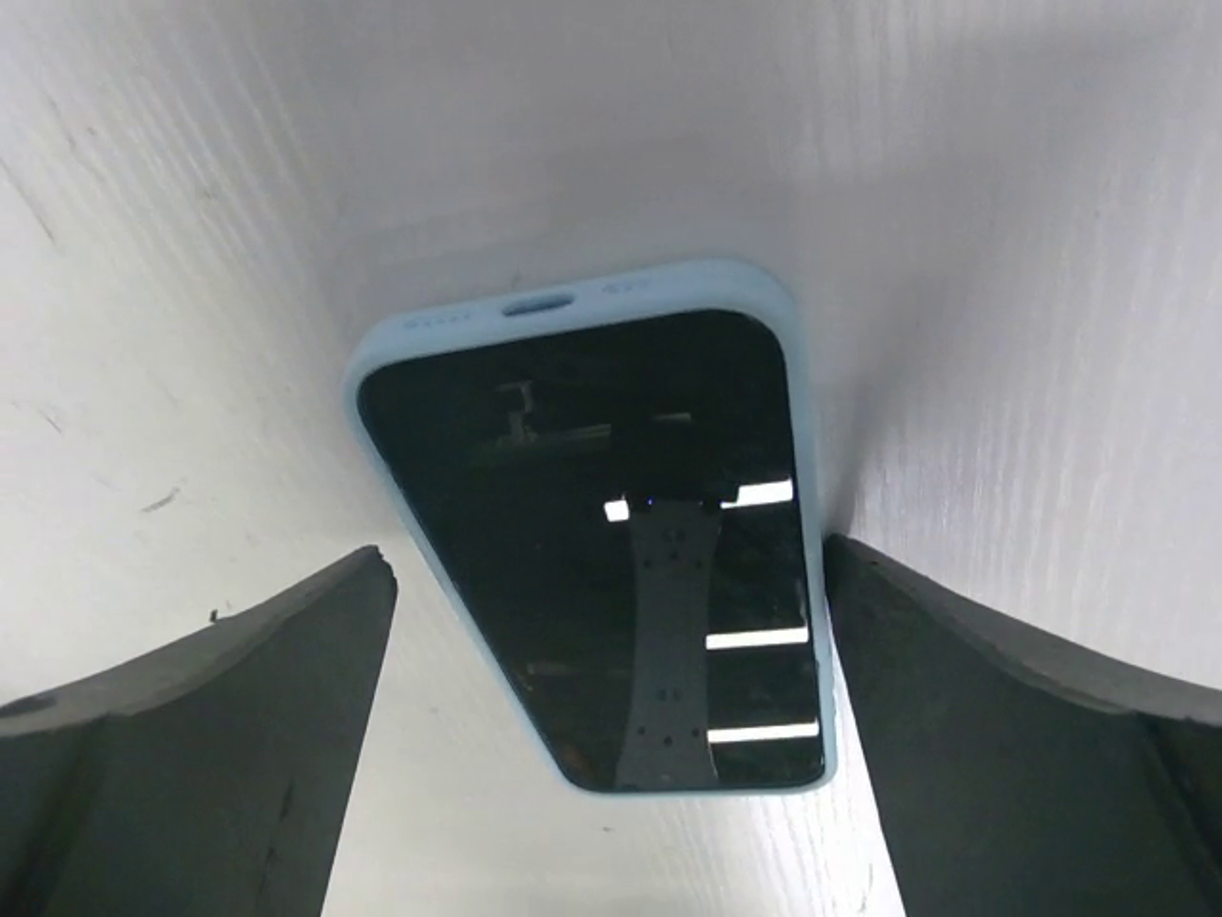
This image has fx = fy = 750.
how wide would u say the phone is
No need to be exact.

3 inches

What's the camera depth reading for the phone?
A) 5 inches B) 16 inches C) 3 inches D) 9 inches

A

